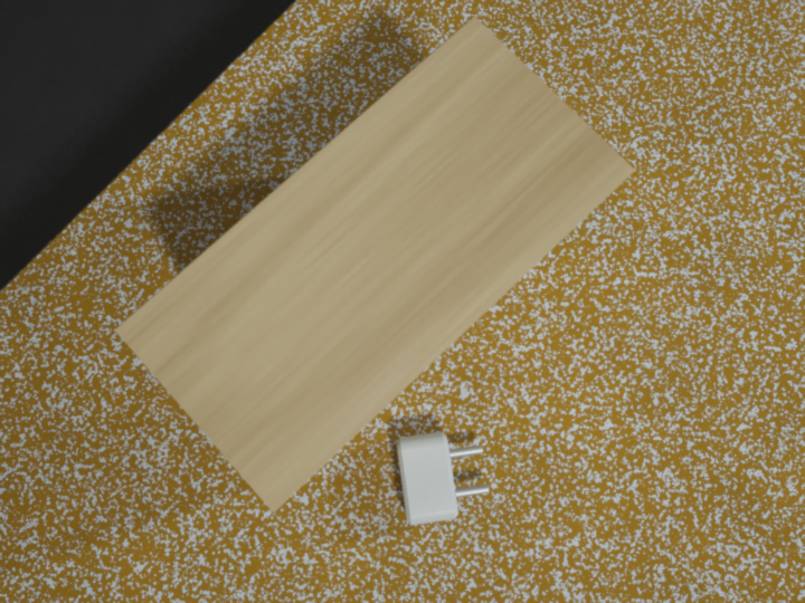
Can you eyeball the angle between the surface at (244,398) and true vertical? approximately 90 degrees
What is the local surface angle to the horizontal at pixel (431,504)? approximately 0 degrees
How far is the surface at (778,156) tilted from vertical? approximately 90 degrees
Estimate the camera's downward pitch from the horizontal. approximately 81 degrees
